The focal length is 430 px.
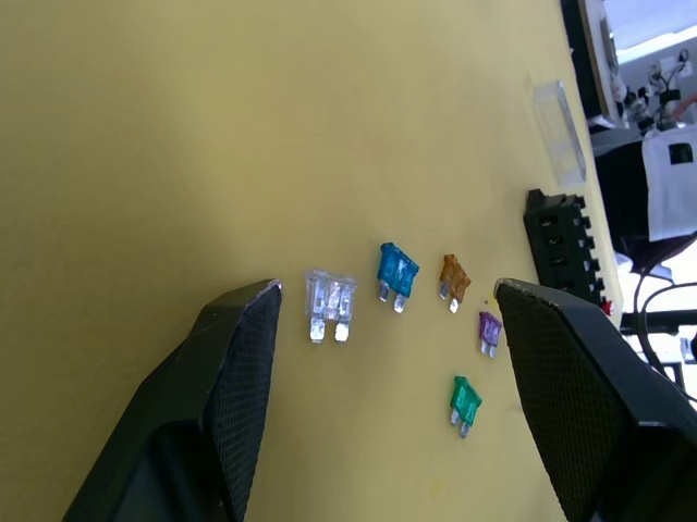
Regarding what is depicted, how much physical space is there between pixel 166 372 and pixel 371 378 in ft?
0.247

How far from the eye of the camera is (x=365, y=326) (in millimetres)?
129

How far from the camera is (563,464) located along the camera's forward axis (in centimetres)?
6.8

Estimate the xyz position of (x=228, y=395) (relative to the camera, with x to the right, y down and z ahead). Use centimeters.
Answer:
(-1.8, 2.0, 6.3)

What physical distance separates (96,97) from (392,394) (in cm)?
11.0

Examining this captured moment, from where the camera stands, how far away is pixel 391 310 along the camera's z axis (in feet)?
0.466

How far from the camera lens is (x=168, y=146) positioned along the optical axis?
3.49 inches

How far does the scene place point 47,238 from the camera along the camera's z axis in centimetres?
7.0

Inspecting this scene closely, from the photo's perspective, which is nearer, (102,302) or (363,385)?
(102,302)

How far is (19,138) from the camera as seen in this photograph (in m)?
0.070

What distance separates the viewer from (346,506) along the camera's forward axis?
0.348 ft

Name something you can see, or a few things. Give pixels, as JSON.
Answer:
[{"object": "clear fuse", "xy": [330, 303]}]

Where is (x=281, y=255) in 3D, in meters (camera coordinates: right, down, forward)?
(-0.017, -0.001, 0.107)

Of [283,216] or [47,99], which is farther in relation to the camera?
[283,216]

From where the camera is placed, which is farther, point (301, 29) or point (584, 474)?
point (301, 29)

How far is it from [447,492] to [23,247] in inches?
5.74

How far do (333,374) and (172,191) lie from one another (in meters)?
0.061

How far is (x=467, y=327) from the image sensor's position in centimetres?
18.8
